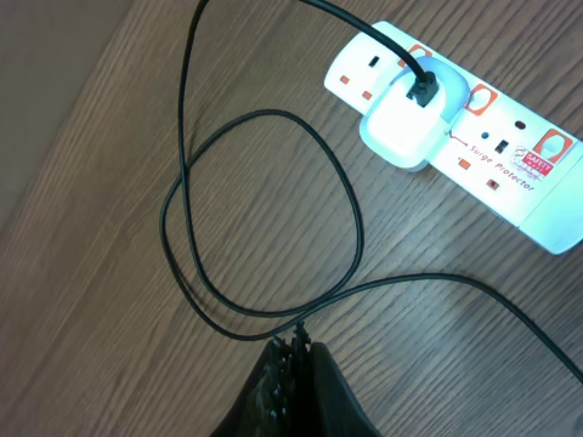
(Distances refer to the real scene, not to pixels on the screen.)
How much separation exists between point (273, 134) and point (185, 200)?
0.110m

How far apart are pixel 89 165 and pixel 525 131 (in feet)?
1.396

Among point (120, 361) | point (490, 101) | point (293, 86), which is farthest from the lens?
point (120, 361)

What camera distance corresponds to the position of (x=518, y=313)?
263 mm

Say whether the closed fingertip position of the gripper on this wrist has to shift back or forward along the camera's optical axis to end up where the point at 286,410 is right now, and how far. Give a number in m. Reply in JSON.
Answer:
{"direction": "back", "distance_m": 0.032}

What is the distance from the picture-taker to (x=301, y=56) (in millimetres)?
337

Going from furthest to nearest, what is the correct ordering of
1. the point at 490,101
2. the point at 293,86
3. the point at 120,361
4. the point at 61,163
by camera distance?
the point at 61,163 → the point at 120,361 → the point at 293,86 → the point at 490,101

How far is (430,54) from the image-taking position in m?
0.272

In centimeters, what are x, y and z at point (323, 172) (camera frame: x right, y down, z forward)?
(2.7, -3.8, 32.6)

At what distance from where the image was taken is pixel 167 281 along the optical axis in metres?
0.396

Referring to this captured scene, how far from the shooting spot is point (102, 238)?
0.436 m

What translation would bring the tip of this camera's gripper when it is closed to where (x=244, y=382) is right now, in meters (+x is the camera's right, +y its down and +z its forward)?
(-0.045, 0.114, 0.262)

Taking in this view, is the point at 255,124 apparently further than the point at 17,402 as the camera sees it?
No

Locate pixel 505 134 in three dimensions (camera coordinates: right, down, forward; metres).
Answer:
(0.138, -0.054, 0.246)

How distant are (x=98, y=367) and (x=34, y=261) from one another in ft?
0.517

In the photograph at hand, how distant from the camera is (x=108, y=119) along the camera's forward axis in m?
0.434

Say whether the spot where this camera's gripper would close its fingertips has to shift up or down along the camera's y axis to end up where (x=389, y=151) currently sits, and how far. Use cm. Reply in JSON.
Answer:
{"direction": "up", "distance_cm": 7.8}

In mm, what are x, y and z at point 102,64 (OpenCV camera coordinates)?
(-208, -170, 440)

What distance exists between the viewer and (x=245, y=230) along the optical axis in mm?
358

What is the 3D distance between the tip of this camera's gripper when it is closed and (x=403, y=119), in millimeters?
189

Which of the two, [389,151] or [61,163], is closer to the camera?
[389,151]

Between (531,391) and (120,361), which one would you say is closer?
(531,391)

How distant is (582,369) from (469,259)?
0.098 metres

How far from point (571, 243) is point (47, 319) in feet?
1.730

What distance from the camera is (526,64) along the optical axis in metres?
0.264

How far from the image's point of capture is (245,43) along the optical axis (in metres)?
0.360

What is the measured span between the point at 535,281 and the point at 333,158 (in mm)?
171
